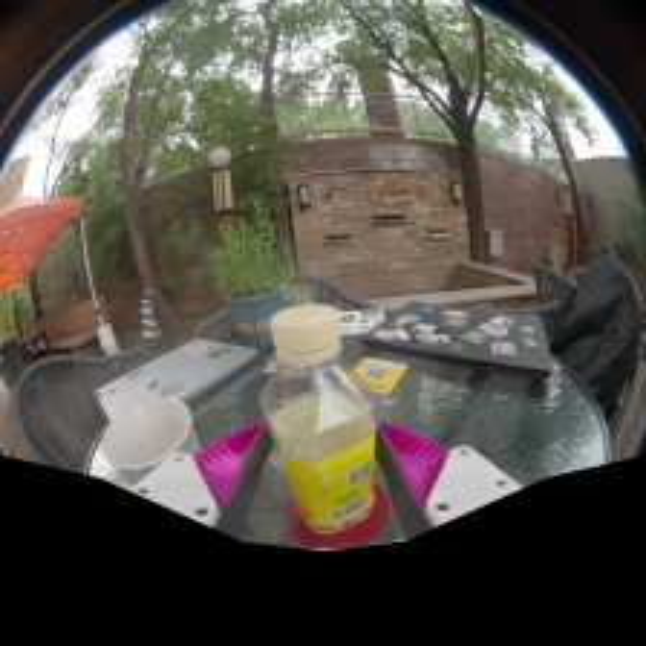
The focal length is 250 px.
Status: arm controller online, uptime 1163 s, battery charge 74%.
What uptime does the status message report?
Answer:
1163 s
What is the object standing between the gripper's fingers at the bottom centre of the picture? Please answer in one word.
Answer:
Bottle
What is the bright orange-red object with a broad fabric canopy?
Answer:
It is an umbrella.
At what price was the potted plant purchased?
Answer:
The photo does not show the price of the potted plant, so I cannot tell.
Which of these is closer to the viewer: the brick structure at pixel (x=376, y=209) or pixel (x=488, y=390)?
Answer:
pixel (x=488, y=390)
